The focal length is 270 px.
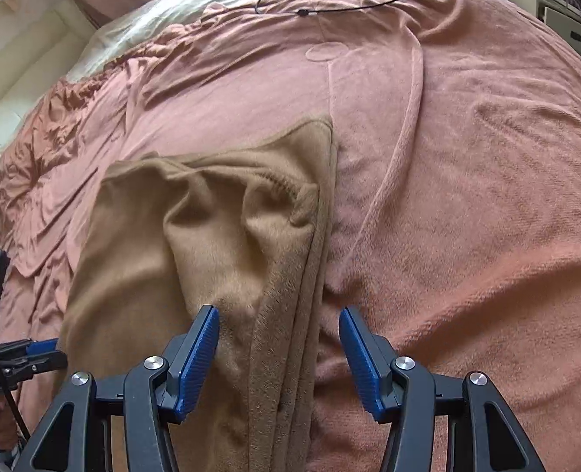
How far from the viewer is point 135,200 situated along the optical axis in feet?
0.590

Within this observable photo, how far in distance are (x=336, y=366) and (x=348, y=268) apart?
0.053m

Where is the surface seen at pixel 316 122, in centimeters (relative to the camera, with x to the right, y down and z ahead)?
(1.8, -7.7, 17.7)

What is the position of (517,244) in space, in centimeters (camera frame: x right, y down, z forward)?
(13.3, 0.4, 12.2)

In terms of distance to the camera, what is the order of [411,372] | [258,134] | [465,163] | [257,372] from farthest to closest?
[258,134] → [465,163] → [257,372] → [411,372]

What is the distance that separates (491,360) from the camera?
0.108 metres

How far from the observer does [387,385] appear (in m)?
0.069

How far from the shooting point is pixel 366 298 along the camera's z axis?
5.59 inches

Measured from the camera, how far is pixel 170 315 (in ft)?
0.490

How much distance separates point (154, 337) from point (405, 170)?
0.190 m

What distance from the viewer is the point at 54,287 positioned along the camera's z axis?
0.274m

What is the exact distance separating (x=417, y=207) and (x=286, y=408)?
0.134m

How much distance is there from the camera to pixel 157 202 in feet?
0.575

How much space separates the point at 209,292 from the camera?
0.437ft

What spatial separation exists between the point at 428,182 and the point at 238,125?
171 mm

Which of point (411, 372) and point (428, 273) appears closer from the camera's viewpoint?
point (411, 372)

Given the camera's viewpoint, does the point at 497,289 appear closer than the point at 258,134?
Yes

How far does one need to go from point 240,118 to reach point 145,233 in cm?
14.2

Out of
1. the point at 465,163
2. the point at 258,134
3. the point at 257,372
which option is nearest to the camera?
the point at 257,372

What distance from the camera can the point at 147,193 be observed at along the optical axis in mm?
178

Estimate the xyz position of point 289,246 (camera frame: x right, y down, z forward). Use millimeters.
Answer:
(0, 5, 131)

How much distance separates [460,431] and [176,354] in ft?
0.300
